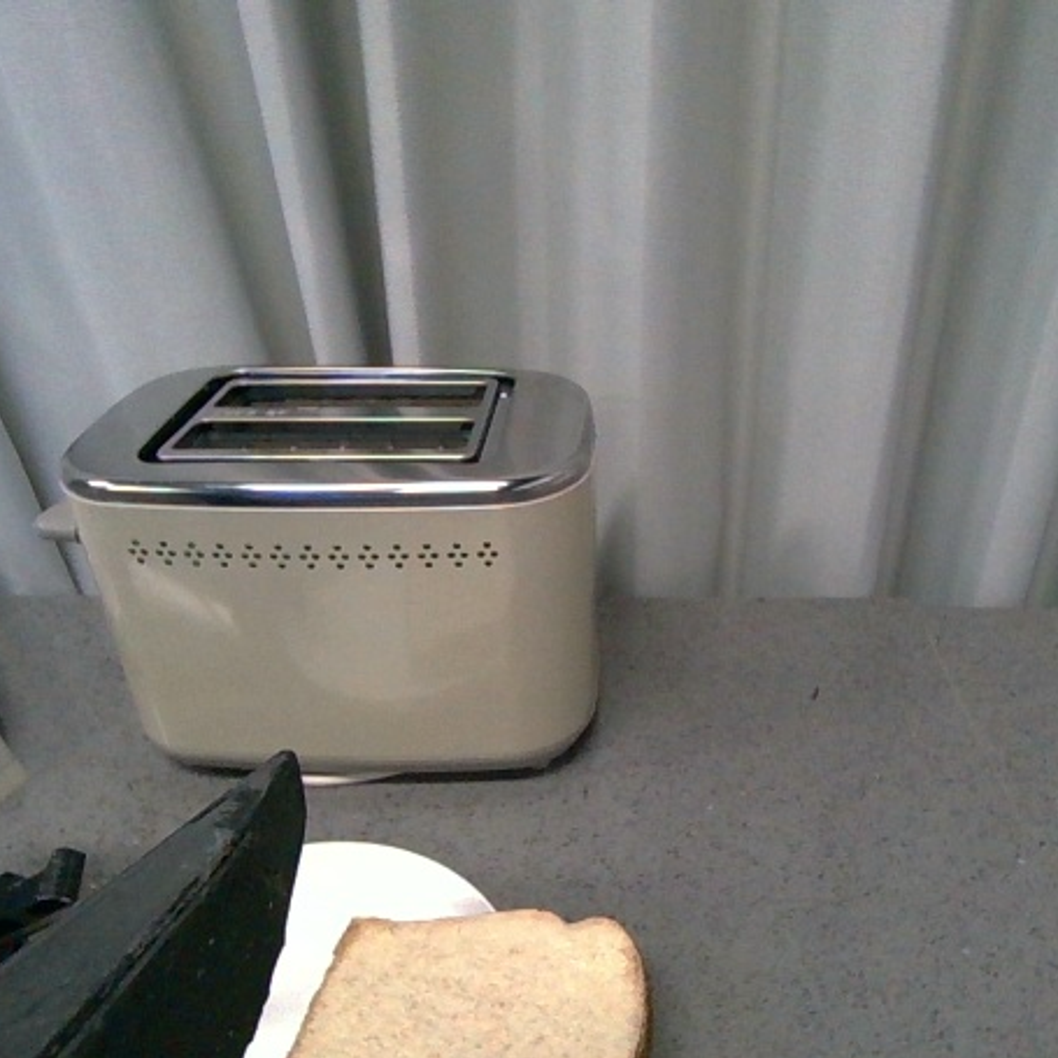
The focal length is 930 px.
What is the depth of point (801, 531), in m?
0.663
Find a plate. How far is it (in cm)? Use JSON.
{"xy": [347, 882], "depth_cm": 43.1}
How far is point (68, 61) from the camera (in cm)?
48.1
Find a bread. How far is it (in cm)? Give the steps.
Position in the image: (503, 1012)
Edges: (308, 1013), (647, 1013)
Span in the image = 647 - 308 = 339 px
Physical span ~ 13.6 cm
Distance from the camera = focal length * physical span / span in the image = 930 * 13.6 / 339 = 37.3 cm
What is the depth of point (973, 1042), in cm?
36.9
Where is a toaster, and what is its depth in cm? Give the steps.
Position in the image: (342, 556)
Edges: (94, 572), (594, 572)
Span in the image = 594 - 94 = 500 px
Physical span ~ 23.6 cm
Distance from the camera = focal length * physical span / span in the image = 930 * 23.6 / 500 = 43.9 cm
